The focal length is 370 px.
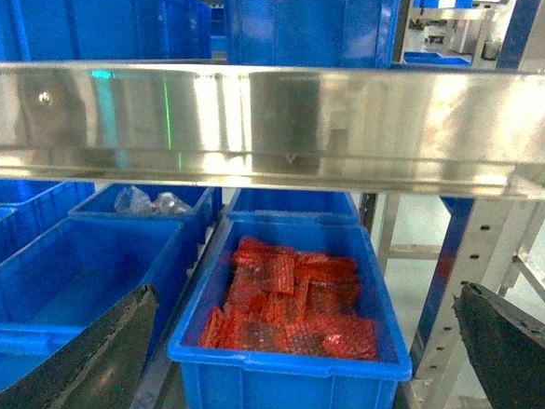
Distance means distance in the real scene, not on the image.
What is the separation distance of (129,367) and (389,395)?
55.8 centimetres

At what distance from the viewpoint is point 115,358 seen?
76mm

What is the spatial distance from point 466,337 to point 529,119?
0.868 feet

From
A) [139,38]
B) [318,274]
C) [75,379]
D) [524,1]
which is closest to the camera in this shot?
[75,379]

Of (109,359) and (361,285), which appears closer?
(109,359)

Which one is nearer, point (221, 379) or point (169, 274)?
point (221, 379)

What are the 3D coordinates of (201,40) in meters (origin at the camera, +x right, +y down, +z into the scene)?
(-0.196, -0.455, 1.037)

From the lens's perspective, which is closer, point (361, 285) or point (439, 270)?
point (439, 270)

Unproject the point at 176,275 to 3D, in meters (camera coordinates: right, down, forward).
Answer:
(-0.231, 0.171, 0.893)

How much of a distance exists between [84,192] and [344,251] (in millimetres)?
988

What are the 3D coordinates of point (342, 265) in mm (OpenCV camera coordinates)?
(164, 143, 876)

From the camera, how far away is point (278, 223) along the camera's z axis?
0.955 meters

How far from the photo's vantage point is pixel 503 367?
8.2 cm

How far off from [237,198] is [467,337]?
96.8 centimetres

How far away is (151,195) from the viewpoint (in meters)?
1.366

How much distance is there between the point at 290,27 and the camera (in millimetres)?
734

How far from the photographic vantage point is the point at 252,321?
27.61 inches

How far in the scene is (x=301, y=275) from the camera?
859 mm

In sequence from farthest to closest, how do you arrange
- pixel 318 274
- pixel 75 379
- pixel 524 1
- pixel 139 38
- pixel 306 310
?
pixel 318 274 → pixel 306 310 → pixel 139 38 → pixel 524 1 → pixel 75 379

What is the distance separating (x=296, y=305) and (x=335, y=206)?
482 mm

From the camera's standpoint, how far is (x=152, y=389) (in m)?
0.640

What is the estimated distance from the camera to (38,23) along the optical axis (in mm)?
397
